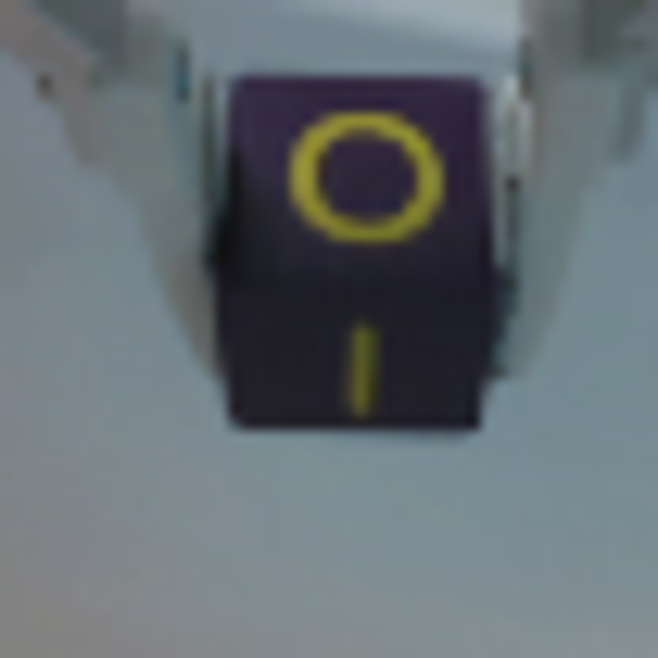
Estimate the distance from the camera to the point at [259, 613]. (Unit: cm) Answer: about 31.7 cm
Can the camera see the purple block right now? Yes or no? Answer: yes
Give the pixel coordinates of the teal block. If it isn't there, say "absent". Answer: absent
